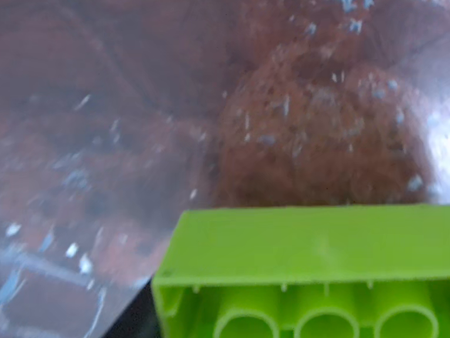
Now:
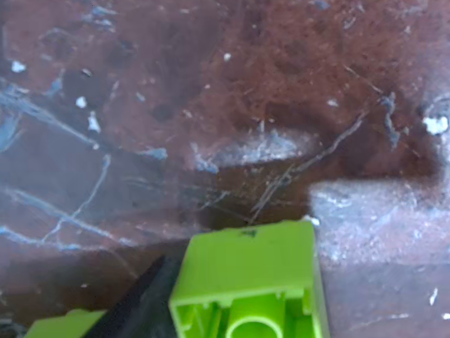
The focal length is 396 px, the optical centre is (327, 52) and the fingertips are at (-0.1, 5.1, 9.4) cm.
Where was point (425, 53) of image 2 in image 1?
[370, 165]
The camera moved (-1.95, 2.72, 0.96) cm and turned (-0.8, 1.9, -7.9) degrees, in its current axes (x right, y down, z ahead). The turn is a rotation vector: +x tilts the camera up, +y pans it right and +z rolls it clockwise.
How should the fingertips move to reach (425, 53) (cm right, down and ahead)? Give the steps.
Same point in image 1: (370, 165)
Lens distortion: small
Without the rotation = (370, 165) rotated by (0.8, -1.9, 7.9) degrees = (341, 163)
Parallax in y = 163 - 53 = 110 px
Pixels from centre = 163 - 52 = 111 px
Depth = (focal length * move down - pixels from centre * move ahead) / parallax = (396 * 2.72 - 111 * 0.96) / 110 = (1077.12 - 106.56) / 110 = 970.56 / 110 = 8.8 cm
Right of the camera = (x - centre x) * depth / focal length = (425 - 327) * 8.8 / 396 = 2.2 cm
Down from the camera = (y - centre y) * depth / focal length = (53 - 52) * 8.8 / 396 = 0.0 cm
From the fingertips = (right, down, depth) - fingertips = (2.2, 0.0, 8.8) - (-0.1, 5.1, 9.4) = (2.3, -5.1, -0.6) cm
Would the fingertips close on that exact spot? no
